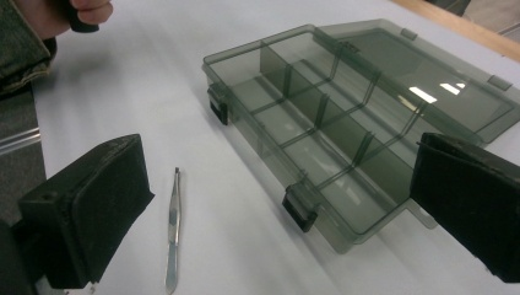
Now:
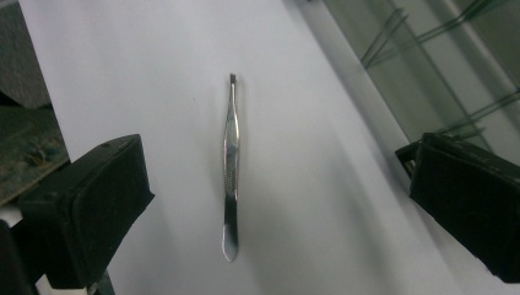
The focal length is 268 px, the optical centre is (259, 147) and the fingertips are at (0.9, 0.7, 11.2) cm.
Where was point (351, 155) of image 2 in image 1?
[256, 210]
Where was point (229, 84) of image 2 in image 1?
[175, 173]
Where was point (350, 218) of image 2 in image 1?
[259, 251]
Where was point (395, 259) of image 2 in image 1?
[293, 278]
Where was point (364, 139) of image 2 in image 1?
[264, 199]
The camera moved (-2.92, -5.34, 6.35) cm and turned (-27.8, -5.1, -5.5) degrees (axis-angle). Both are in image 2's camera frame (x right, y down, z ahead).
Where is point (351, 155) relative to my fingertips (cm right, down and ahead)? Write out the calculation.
In image 1: (256, 210)
Lens distortion: small
Without the rotation = (256, 210) rotated by (27.8, 5.1, 5.5) degrees = (281, 78)
Disparity in y = 78 - 155 = -77 px
Pixels from centre = 78 - 147 = -69 px
Depth = (focal length * move down - pixels from centre * move ahead) / disparity = (268 * (-5.34) - (-69) * 6.35) / (-77) = (-1431.12 - (-438.15)) / (-77) = -992.97 / (-77) = 12.9 cm
Right of the camera = (x - centre x) * depth / focal length = (351 - 259) * 12.9 / 268 = 4.4 cm
Down from the camera = (y - centre y) * depth / focal length = (155 - 147) * 12.9 / 268 = 0.4 cm
Offset = (right, down, depth) - fingertips = (4.4, 0.4, 12.9) - (0.9, 0.7, 11.2) = (3.5, -0.3, 1.7) cm
Is that point where the fingertips would close? no
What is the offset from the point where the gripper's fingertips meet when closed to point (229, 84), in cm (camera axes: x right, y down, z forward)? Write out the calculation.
In image 1: (175, 173)
Lens distortion: small
Without the rotation = (175, 173) rotated by (27.8, 5.1, 5.5) degrees = (200, 31)
Disparity in y = 31 - 84 = -53 px
Pixels from centre = 31 - 147 = -116 px
Depth = (focal length * move down - pixels from centre * move ahead) / disparity = (268 * (-5.34) - (-116) * 6.35) / (-53) = (-1431.12 - (-736.6)) / (-53) = -694.52 / (-53) = 13.1 cm
Right of the camera = (x - centre x) * depth / focal length = (229 - 259) * 13.1 / 268 = -1.5 cm
Down from the camera = (y - centre y) * depth / focal length = (84 - 147) * 13.1 / 268 = -3.1 cm
Offset = (right, down, depth) - fingertips = (-1.5, -3.1, 13.1) - (0.9, 0.7, 11.2) = (-2.4, -3.8, 1.9) cm
Is that point where the fingertips would close? no
